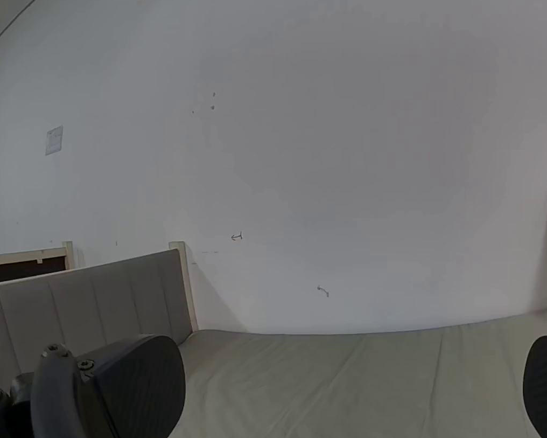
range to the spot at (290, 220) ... 117 centimeters
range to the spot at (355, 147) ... 106 centimeters
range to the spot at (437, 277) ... 98 centimeters
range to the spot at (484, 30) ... 84 centimeters
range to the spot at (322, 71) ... 109 centimeters
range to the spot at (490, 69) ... 85 centimeters
